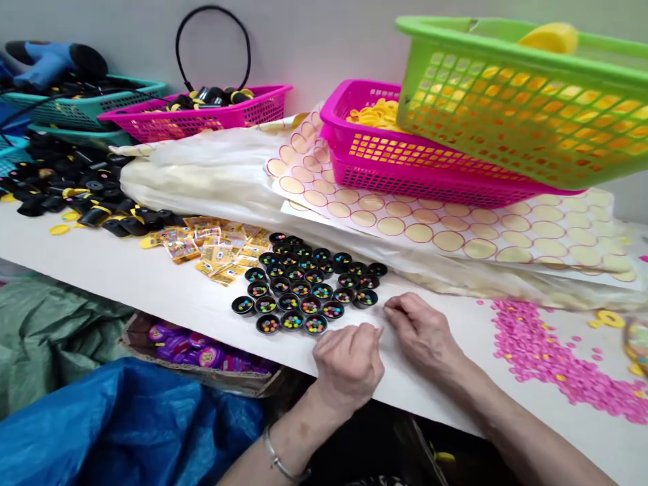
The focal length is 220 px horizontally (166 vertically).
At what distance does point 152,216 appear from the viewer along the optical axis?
392 mm

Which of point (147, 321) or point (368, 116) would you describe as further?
point (147, 321)

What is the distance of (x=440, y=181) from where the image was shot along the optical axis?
0.998 ft

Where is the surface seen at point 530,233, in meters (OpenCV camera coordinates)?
(0.309, -0.020, 0.344)

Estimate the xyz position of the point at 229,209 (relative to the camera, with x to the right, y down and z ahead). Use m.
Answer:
(-0.172, -0.082, 0.378)

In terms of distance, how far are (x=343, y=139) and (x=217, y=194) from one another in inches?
9.73

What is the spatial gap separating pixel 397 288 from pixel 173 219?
44.9 centimetres

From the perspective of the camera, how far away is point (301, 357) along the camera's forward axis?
290 mm

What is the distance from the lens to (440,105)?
0.627ft

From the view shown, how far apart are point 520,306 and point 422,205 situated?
0.865 feet

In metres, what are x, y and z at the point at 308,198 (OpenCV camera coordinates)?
(-0.024, -0.091, 0.324)

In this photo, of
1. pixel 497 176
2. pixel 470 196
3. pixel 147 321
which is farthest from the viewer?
pixel 147 321

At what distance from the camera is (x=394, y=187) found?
0.335 metres

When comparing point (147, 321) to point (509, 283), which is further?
point (147, 321)

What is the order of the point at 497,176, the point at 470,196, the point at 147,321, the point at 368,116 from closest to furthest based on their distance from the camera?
1. the point at 497,176
2. the point at 470,196
3. the point at 368,116
4. the point at 147,321

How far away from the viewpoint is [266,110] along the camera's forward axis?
408 mm

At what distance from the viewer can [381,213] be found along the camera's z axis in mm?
348

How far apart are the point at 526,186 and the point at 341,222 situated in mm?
240

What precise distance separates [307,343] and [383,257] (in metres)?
0.196

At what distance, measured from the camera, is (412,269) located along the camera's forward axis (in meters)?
0.344

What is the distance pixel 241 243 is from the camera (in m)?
0.403

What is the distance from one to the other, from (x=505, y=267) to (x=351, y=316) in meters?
0.253
